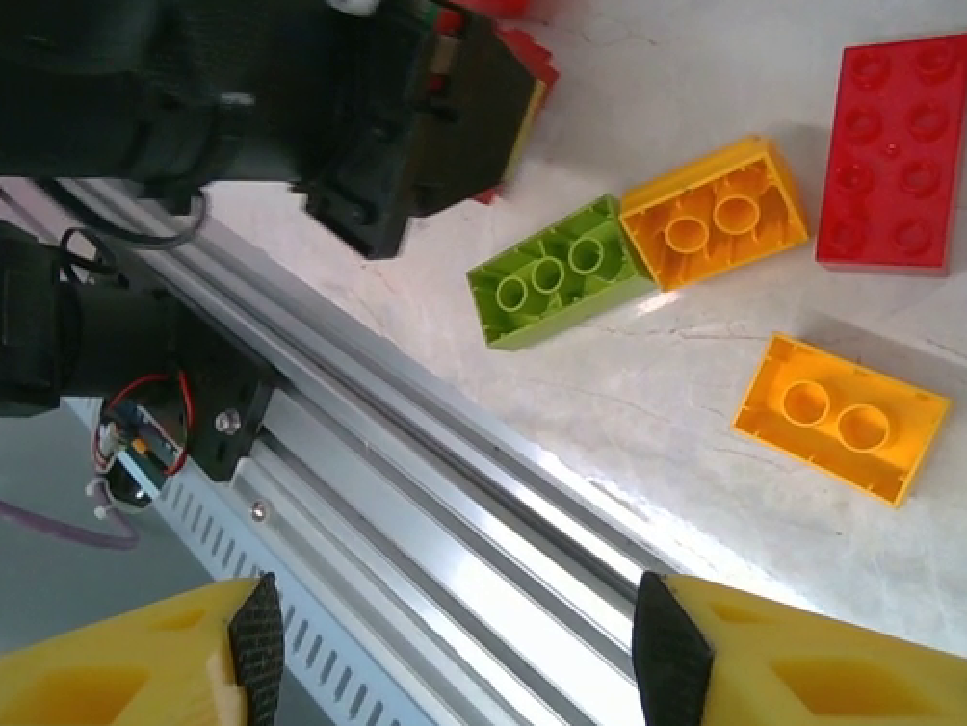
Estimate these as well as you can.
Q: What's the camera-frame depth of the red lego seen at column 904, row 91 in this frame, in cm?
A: 20.8 cm.
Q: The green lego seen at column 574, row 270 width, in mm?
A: 35 mm.
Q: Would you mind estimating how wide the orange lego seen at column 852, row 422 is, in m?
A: 0.030 m.
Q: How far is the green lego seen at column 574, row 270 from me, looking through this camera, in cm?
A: 26.2 cm.
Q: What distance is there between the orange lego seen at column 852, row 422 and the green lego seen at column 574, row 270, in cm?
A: 9.8 cm.
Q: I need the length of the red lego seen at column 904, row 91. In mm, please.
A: 65 mm.
